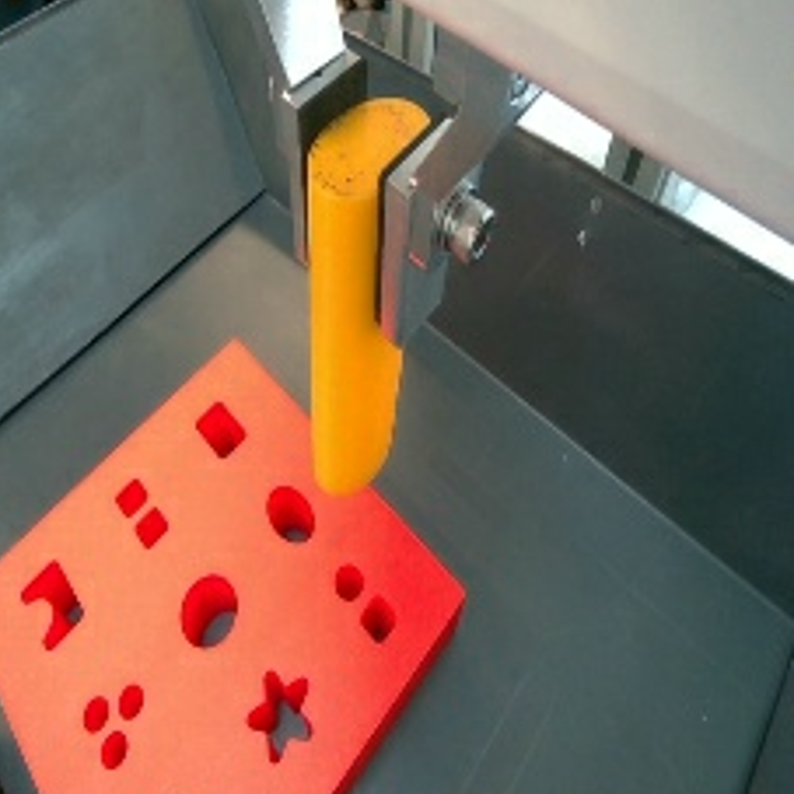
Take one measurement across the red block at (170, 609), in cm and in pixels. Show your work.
Real size ≈ 23.0 cm
Edge pixels: (67, 498), (341, 793)
Apparent size = √((341 - 67)² + (793 - 498)²) = 403 px
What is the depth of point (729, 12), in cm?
5.5
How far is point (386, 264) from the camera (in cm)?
12.8
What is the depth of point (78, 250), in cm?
49.7
